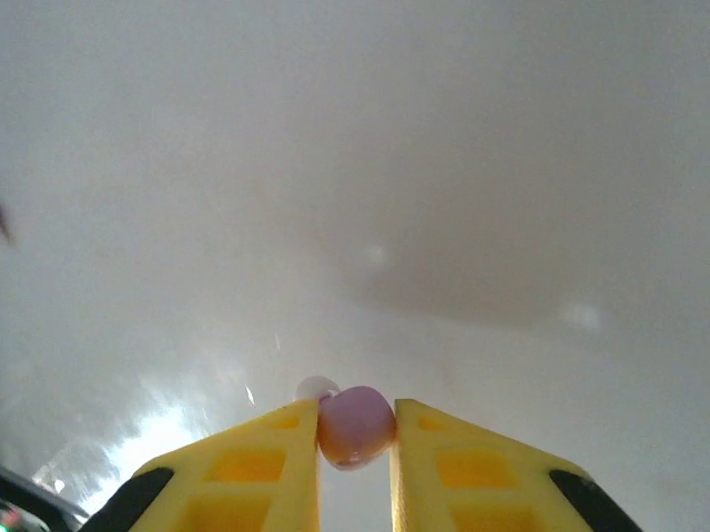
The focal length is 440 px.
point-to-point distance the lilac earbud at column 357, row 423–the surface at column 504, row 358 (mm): 42
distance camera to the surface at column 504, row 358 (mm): 104
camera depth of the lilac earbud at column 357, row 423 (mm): 84
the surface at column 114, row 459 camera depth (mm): 226
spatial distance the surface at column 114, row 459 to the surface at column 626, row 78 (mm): 266
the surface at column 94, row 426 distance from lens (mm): 214
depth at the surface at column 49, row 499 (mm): 312
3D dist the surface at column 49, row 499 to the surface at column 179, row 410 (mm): 231
